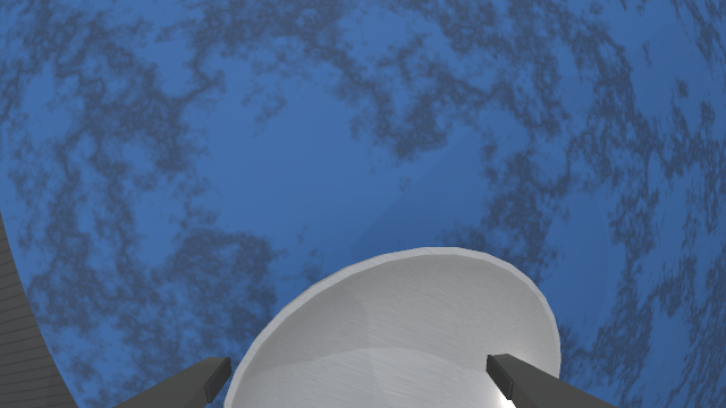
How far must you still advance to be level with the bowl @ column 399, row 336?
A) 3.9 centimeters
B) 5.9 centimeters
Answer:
B)
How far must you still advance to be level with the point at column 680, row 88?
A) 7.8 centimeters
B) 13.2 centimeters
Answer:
B)
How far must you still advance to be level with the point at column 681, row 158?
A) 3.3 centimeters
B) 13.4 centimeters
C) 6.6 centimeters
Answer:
B)
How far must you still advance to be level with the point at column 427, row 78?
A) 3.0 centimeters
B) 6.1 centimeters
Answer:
B)
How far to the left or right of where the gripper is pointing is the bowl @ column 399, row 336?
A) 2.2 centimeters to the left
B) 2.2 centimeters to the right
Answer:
B)
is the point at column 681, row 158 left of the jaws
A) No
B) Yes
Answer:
A)
